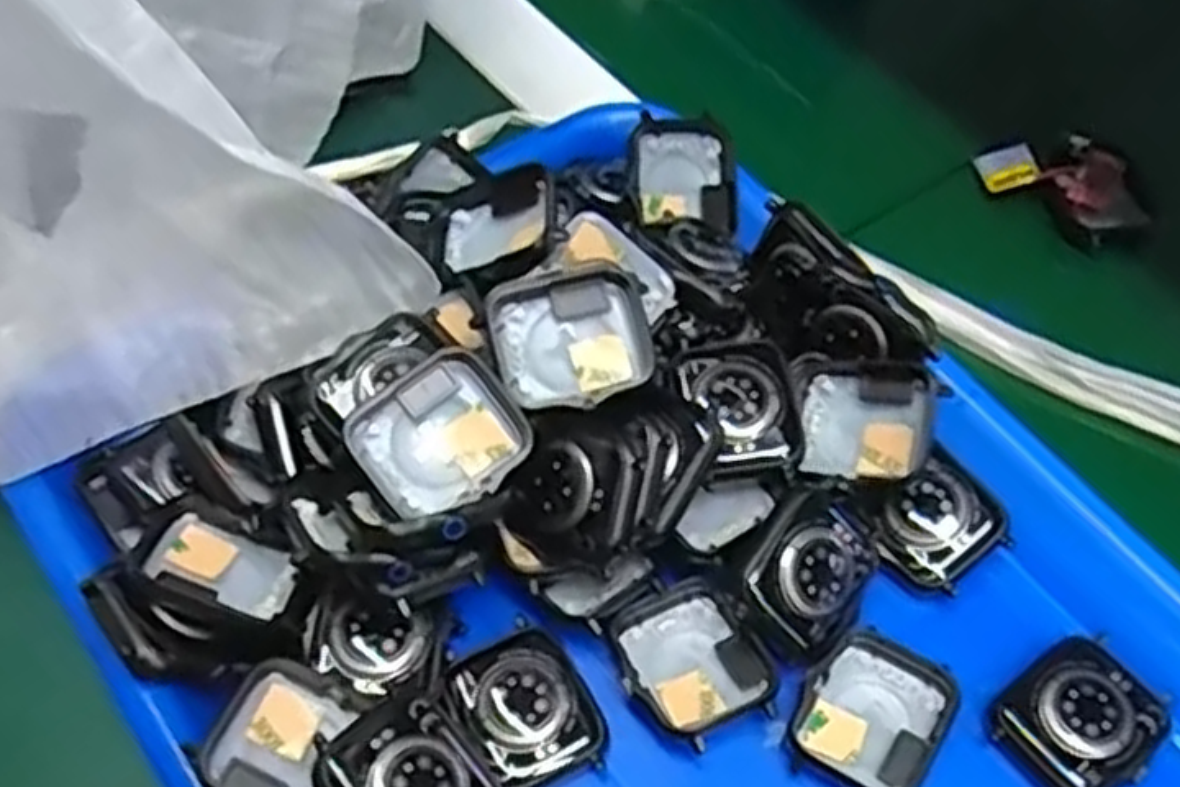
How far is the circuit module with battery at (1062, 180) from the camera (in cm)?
41.8
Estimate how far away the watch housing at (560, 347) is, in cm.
31.0
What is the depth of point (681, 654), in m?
0.306
